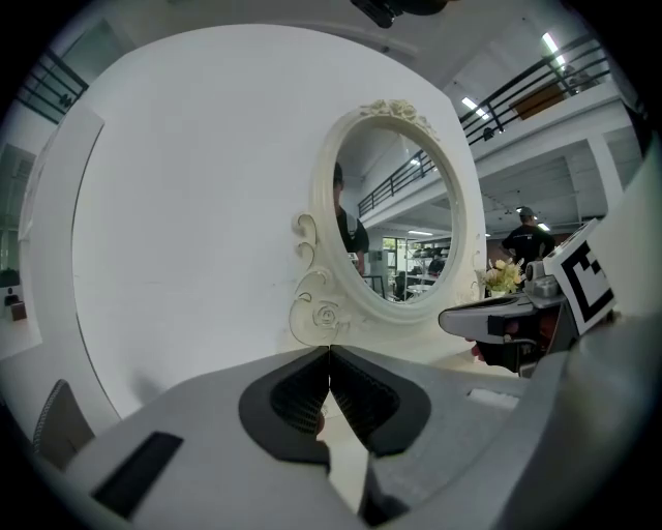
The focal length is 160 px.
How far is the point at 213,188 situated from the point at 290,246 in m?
0.238

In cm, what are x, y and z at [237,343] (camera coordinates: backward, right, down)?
(-32.9, -22.9, 19.2)

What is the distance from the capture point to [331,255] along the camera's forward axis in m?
0.340

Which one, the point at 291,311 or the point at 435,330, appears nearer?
the point at 291,311

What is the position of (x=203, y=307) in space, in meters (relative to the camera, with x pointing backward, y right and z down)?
(-0.306, -0.303, 0.102)

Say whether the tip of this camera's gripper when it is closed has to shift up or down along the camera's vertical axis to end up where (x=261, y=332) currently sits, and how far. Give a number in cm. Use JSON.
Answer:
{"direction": "down", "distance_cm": 10.5}

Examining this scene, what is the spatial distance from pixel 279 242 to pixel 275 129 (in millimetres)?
296

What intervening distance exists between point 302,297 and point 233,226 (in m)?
0.222

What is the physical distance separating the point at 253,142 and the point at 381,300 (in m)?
0.502

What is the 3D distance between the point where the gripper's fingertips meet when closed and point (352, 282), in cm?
24.0

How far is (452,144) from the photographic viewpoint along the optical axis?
41.7 cm

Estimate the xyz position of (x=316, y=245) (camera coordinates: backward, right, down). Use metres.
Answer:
(-0.336, -0.031, -0.042)

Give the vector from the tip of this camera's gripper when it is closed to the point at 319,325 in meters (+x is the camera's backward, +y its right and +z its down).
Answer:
(-0.226, -0.033, 0.082)

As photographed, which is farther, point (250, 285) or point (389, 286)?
point (389, 286)

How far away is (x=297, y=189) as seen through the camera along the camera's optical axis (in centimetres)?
32.5

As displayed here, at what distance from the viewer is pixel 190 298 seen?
0.300 m

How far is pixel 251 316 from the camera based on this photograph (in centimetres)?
32.6

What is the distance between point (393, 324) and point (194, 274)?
51.0 cm

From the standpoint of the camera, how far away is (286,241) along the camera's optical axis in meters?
0.327

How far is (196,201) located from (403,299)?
1.946 feet

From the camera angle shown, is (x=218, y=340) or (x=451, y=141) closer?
(x=218, y=340)

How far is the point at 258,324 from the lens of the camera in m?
0.330

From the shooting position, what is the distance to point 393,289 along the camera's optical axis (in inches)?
15.73

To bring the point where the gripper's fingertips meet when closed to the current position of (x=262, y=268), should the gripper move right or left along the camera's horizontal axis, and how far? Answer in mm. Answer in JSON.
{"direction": "left", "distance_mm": 156}

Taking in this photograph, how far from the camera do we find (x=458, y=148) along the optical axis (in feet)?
1.398
